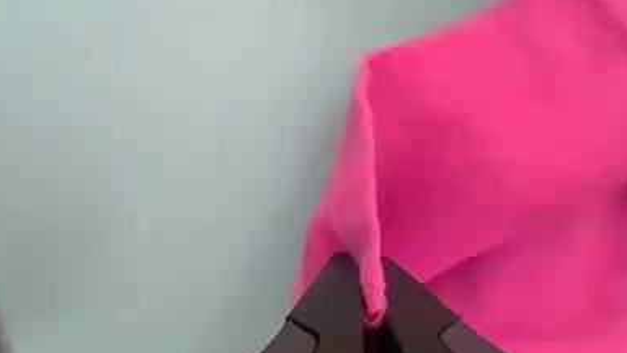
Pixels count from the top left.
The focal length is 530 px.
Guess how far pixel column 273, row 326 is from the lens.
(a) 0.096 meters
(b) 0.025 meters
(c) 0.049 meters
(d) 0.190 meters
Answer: d
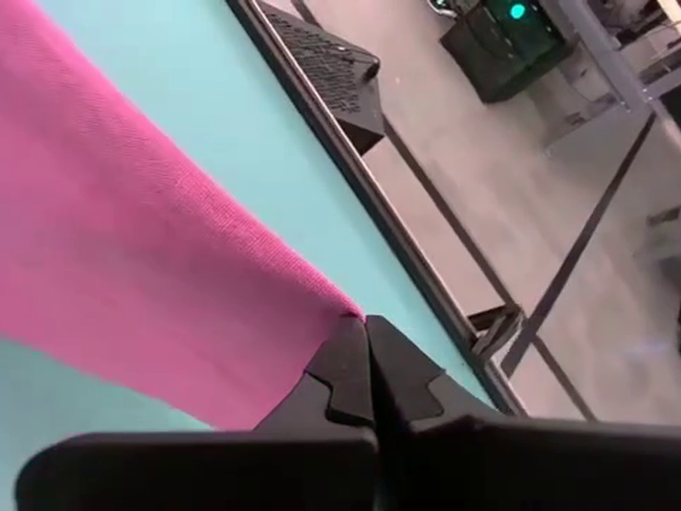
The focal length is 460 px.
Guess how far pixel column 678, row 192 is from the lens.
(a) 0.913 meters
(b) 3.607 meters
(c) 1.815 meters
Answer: b
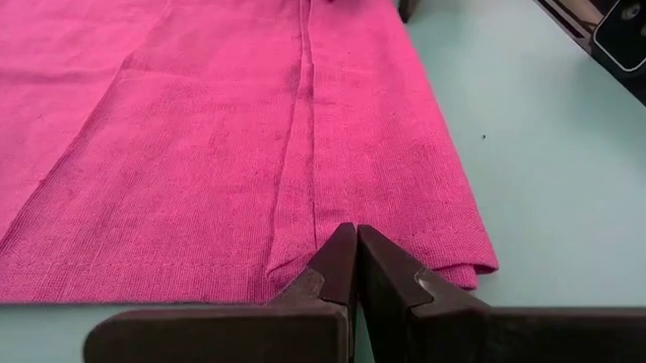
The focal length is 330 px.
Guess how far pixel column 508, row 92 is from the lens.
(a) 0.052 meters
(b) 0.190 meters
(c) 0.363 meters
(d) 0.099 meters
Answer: b
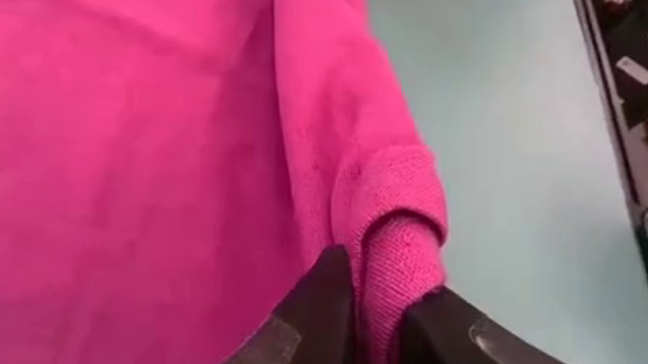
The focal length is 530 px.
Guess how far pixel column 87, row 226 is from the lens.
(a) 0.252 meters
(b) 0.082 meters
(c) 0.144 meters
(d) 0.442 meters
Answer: c
